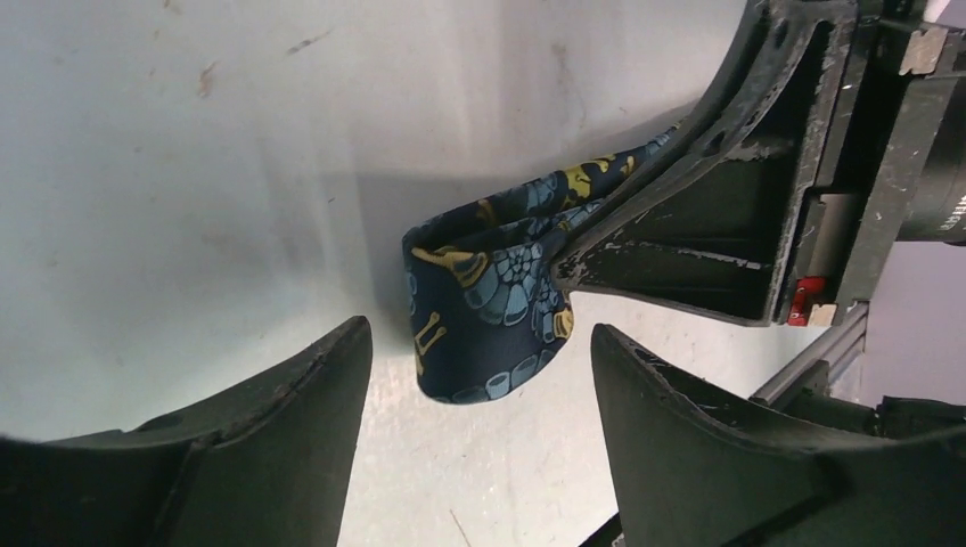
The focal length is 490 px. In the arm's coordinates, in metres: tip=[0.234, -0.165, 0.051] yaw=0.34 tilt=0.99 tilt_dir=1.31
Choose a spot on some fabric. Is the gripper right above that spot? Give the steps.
Fabric: pixel (491, 313)
Going straight down, the gripper lands at: (470, 330)
Offset right in the picture: about 0.005 m
Offset up in the picture: about 0.006 m
Picture right, in the arm's axes = (cos(yaw), sin(yaw)) = (cos(0.34), sin(0.34)) = (0.943, 0.333)
Picture up, in the arm's axes = (-sin(yaw), cos(yaw)) = (-0.333, 0.943)
Move = offset right * picture right + offset up * picture up = 0.005 * (0.943, 0.333) + 0.006 * (-0.333, 0.943) = (0.003, 0.007) m
Goal = tip + move = (0.234, -0.165) + (0.003, 0.007) = (0.237, -0.158) m
Length of the move = sqrt(0.003^2 + 0.007^2) = 0.008 m
Lined up (within 0.02 m)? 0.008 < 0.02, so yes
